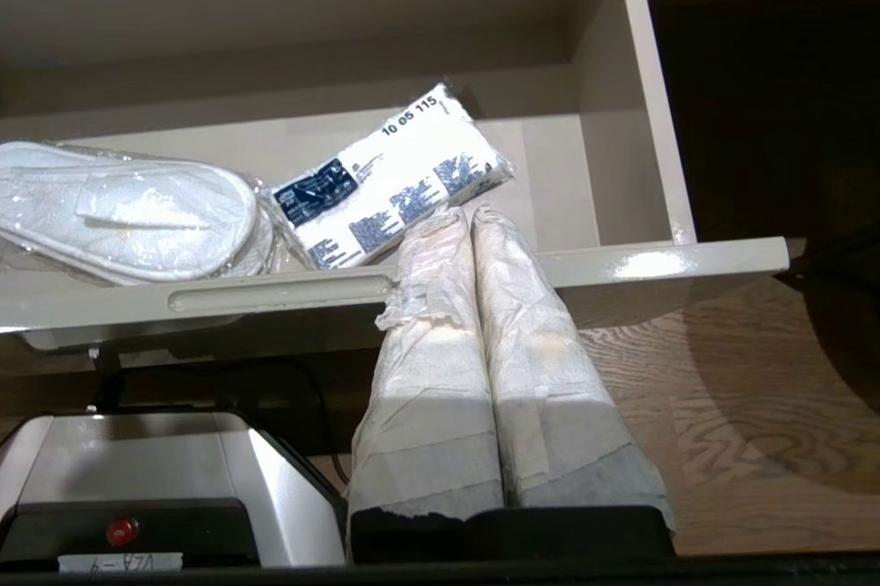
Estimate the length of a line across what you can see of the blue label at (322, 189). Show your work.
Actual size ≈ 6.4 cm
Endpoints: (283, 211), (349, 174)
Size in the image = √((349 − 283)² + (211 − 174)²) = 76 px
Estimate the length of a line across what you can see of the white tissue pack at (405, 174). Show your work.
Actual size ≈ 18.2 cm
Endpoints: (299, 241), (478, 129)
Size in the image = √((478 − 299)² + (241 − 129)²) = 211 px
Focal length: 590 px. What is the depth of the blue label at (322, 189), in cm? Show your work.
Distance = focal length × actual size ÷ size in the image = 590 × 6.4 ÷ 76 = 49.7 cm
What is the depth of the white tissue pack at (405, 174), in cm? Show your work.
Distance = focal length × actual size ÷ size in the image = 590 × 18.2 ÷ 211 = 50.9 cm
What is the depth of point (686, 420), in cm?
88.5
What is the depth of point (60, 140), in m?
0.544
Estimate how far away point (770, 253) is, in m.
0.306
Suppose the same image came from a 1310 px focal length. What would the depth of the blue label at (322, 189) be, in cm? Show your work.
Distance = focal length × actual size ÷ size in the image = 1310 × 6.4 ÷ 76 = 110.3 cm
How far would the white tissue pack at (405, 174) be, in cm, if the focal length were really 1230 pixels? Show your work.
Distance = focal length × actual size ÷ size in the image = 1230 × 18.2 ÷ 211 = 106.1 cm
